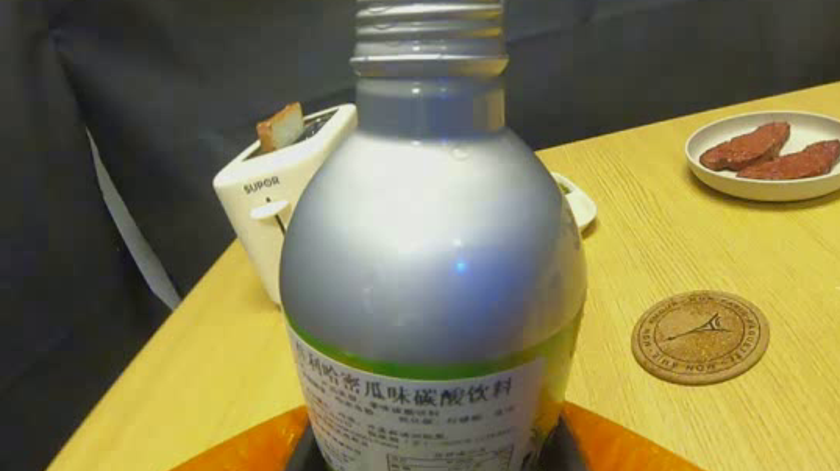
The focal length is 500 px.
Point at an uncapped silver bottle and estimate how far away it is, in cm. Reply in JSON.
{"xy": [431, 281], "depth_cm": 7.9}
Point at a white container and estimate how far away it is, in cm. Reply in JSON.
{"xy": [274, 191], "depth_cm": 42.9}
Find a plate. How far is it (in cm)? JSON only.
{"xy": [776, 155], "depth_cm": 49.0}
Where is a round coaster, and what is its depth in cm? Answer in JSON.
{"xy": [700, 336], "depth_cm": 28.8}
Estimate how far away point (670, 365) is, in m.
0.272
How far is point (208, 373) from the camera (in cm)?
37.2
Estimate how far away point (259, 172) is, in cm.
42.6
